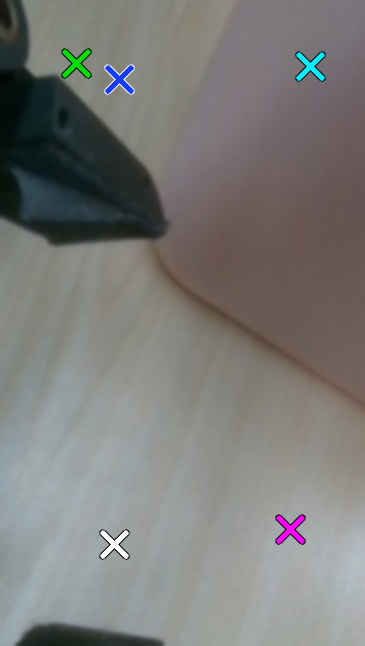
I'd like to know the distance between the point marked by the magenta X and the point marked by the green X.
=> 14 cm
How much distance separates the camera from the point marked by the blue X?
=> 15 cm
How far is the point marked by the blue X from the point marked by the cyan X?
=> 6 cm
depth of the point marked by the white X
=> 13 cm
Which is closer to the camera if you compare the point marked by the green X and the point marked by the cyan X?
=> the point marked by the cyan X
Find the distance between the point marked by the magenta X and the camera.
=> 16 cm
